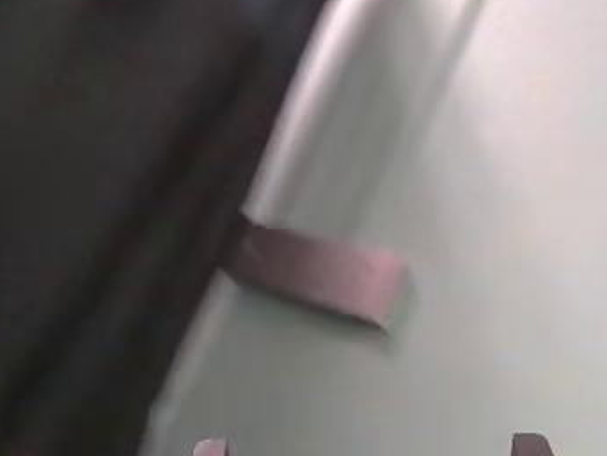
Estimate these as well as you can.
> Would you say the surface at (597, 389) is behind the surface at (231, 362), depth-wise, from the camera's view?
No
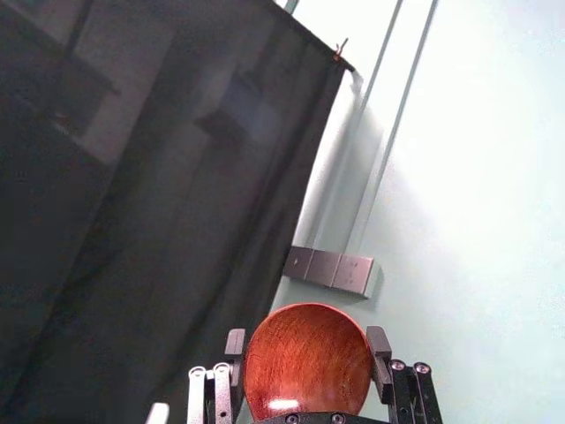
> Would you say the surface at (237, 202) is behind the surface at (134, 201), depth-wise, from the camera's view?
Yes
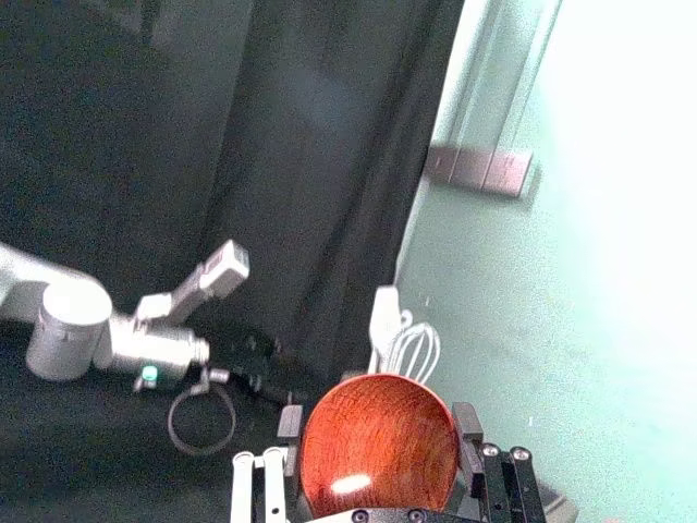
> Would you say the surface at (493, 269) is behind the surface at (69, 374), depth-wise, from the camera's view?
Yes
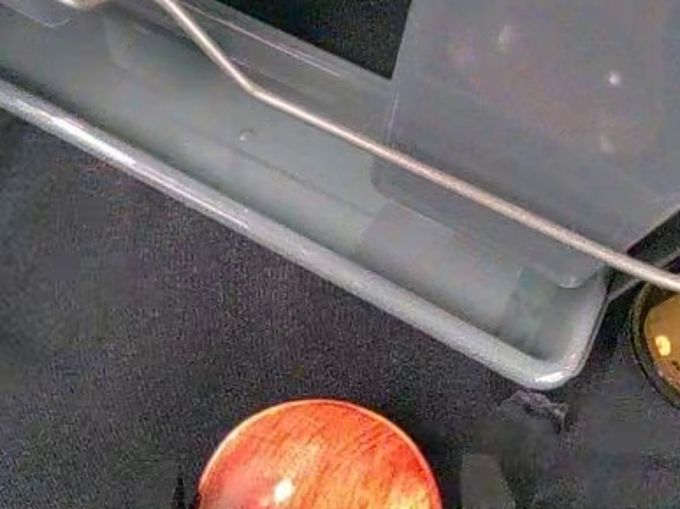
> Would you say the surface at (343, 53) is behind the surface at (297, 213), depth-wise, from the camera's view?
Yes
